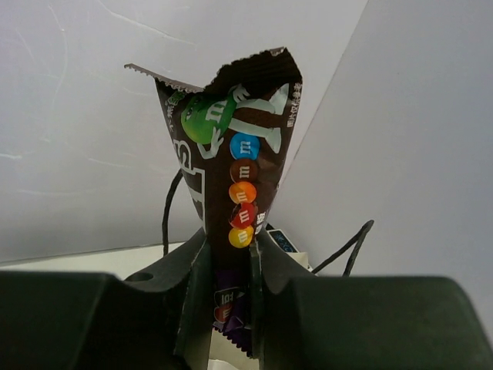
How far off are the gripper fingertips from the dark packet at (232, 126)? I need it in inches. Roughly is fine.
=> 3 inches
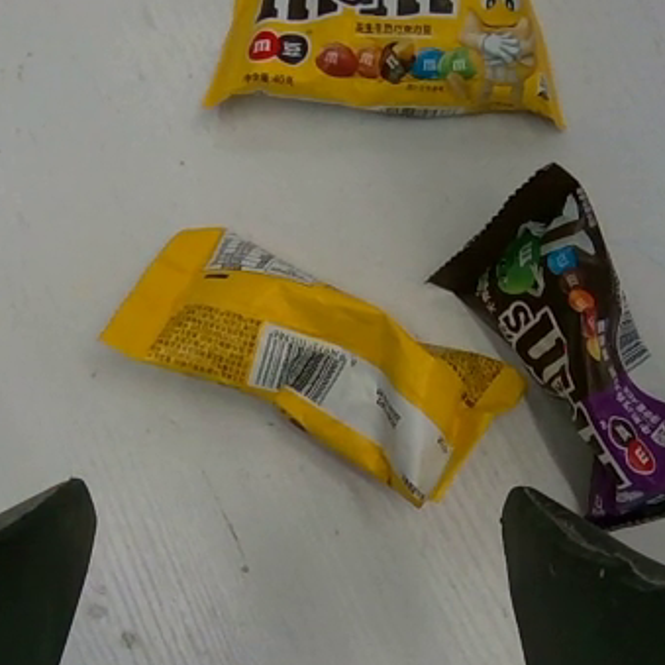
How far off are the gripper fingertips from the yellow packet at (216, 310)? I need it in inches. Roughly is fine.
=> 5 inches
